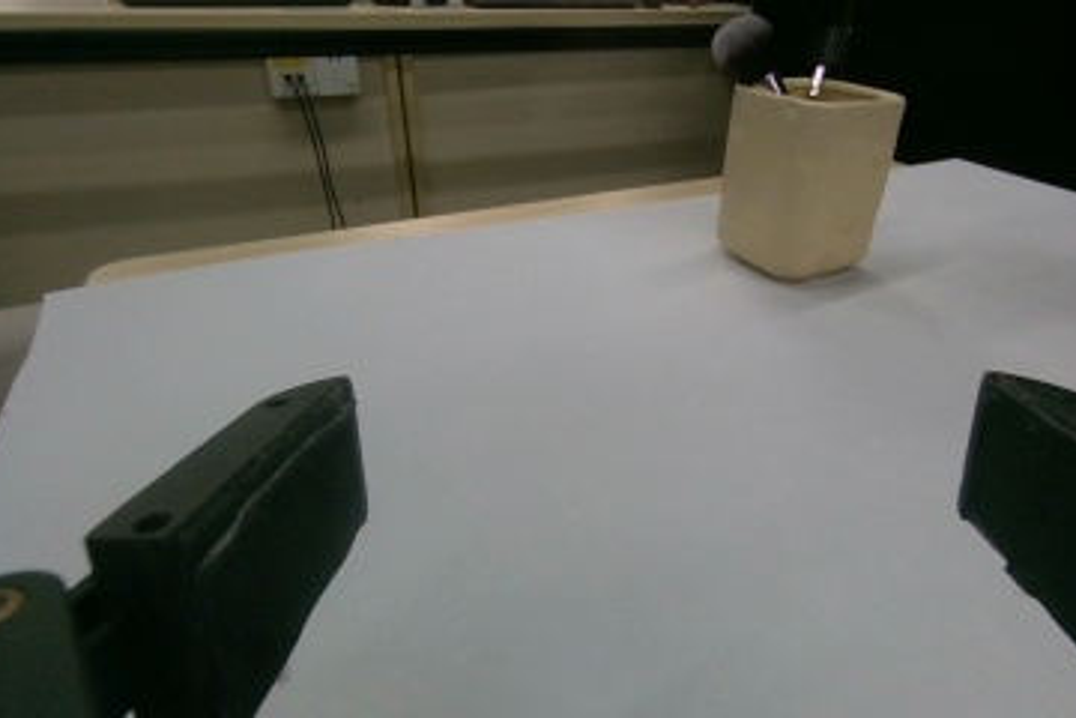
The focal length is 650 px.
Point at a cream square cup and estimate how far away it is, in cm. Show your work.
Pixel: (811, 145)
Edge pixels: (789, 281), (820, 98)
Apparent size = √((820 - 789)² + (281 - 98)²) = 186 px
True size ≈ 10.7 cm
Depth = focal length · true size / apparent size = 650 · 10.7 / 186 = 37.4 cm
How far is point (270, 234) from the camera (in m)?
1.404
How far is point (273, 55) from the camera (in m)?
0.950
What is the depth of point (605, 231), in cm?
47.8
